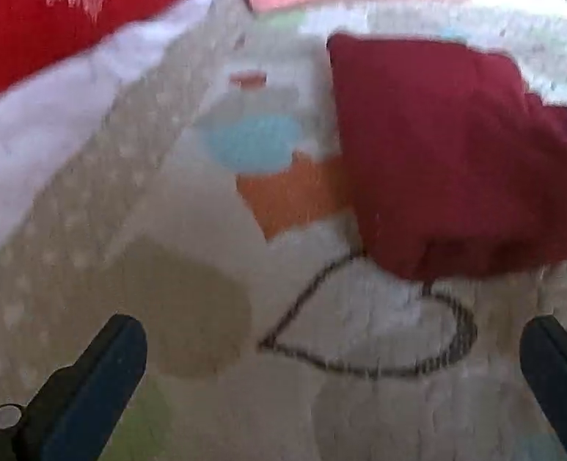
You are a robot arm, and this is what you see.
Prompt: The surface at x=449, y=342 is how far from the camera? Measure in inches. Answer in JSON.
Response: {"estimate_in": 9.6}

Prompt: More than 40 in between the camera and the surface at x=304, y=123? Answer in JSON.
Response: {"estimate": false}

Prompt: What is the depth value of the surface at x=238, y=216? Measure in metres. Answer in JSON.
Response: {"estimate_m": 0.322}

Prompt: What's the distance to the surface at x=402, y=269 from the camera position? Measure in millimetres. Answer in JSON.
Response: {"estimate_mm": 269}

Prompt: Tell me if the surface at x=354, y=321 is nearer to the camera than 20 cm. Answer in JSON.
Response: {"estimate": false}

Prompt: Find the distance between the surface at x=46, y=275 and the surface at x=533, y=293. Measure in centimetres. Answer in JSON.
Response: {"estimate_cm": 32.4}

